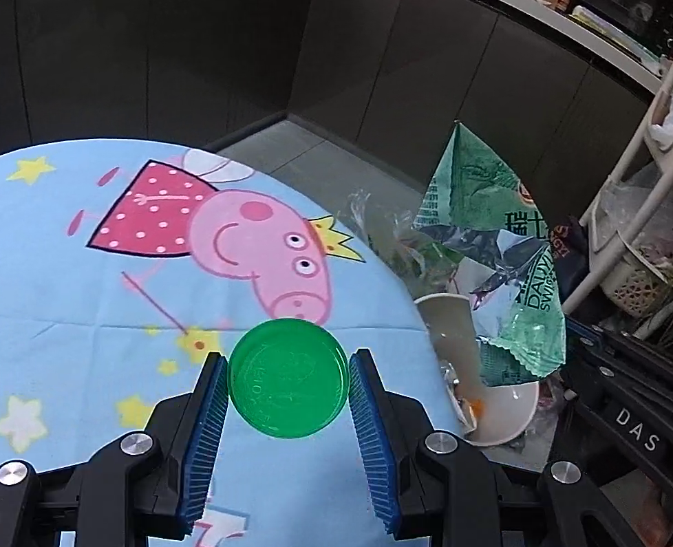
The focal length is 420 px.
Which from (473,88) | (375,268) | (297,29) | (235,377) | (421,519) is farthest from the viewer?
(297,29)

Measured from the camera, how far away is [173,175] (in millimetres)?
377

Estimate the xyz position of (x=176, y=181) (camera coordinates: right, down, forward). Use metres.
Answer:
(-0.150, -0.087, 0.372)

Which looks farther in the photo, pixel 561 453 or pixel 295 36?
pixel 295 36

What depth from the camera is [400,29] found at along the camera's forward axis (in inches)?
46.17

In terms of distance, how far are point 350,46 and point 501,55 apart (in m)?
0.518

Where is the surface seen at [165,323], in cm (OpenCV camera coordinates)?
(-11.9, 3.6, 27.7)

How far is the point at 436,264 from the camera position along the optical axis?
3.382ft

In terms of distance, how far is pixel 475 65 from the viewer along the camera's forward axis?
3.688ft

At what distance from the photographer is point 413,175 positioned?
1.474m

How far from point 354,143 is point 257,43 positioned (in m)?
0.527

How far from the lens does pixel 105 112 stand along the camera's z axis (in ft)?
2.751

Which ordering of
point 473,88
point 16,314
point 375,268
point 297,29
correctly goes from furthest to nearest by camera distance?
point 297,29
point 473,88
point 375,268
point 16,314

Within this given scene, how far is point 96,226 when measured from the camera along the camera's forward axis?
314 millimetres

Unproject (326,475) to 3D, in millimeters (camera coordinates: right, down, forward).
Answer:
(-4, 123, 238)

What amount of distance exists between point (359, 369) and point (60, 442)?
0.206 m

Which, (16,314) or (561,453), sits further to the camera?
(561,453)

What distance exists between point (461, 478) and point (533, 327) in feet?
0.296

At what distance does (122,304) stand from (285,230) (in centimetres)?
15.3

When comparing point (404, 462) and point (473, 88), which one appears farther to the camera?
point (473, 88)

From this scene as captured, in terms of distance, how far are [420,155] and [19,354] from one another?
1.372 m

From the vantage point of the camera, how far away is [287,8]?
1.179m

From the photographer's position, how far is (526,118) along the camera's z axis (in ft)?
3.728
